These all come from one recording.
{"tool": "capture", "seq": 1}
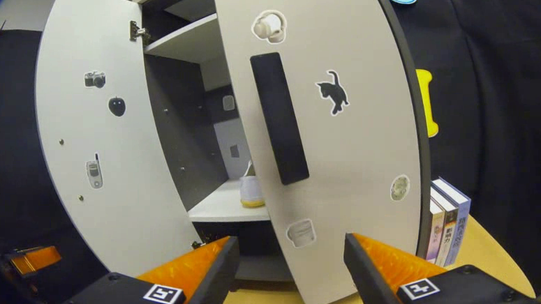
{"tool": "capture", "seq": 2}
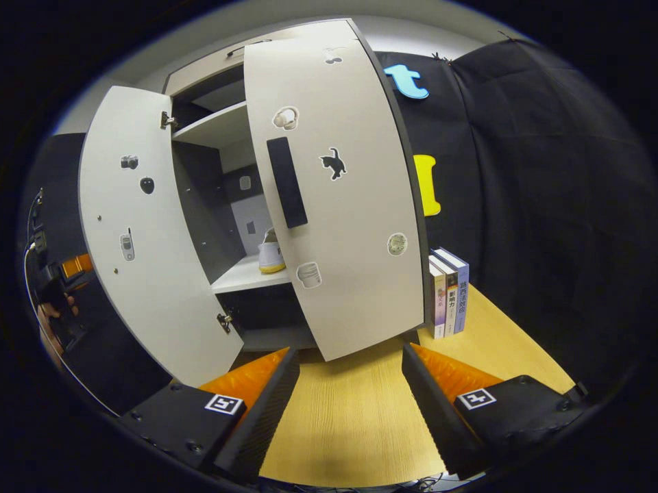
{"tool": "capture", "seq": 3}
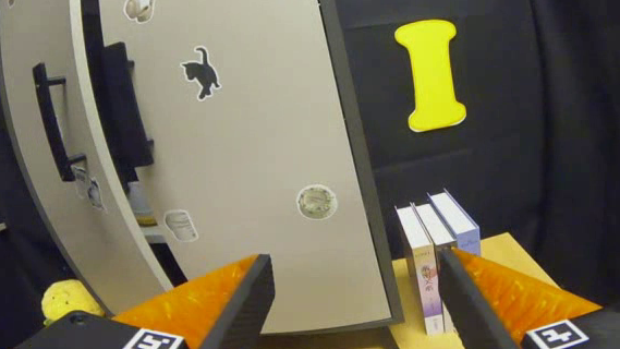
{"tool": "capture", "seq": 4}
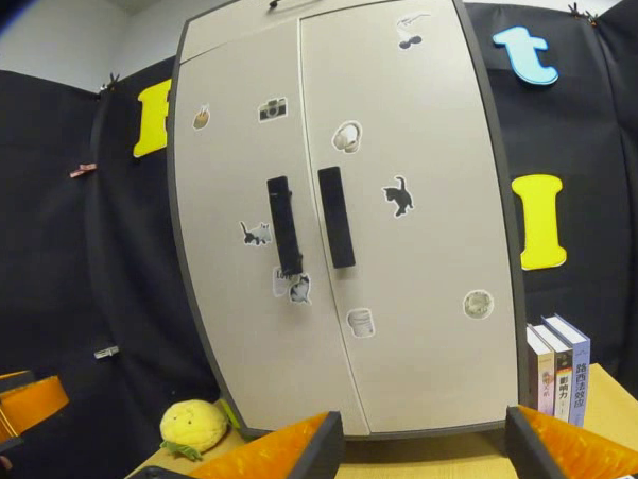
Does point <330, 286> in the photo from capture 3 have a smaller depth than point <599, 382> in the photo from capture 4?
yes
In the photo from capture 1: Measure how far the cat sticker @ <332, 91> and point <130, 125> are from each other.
about 361 millimetres
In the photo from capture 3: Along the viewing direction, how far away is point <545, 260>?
about 911 millimetres
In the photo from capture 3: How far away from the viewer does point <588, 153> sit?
about 676 millimetres
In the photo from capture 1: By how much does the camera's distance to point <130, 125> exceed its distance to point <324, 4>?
about 104 millimetres
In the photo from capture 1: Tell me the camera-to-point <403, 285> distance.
about 64 millimetres
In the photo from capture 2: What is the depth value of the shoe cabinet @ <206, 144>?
about 515 millimetres
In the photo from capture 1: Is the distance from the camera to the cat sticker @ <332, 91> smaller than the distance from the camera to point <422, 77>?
yes
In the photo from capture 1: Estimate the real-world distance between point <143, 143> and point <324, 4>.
about 423 millimetres
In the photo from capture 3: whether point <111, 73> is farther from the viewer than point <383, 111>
no
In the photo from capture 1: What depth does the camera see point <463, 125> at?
about 643 millimetres
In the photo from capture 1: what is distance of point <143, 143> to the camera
about 387 millimetres
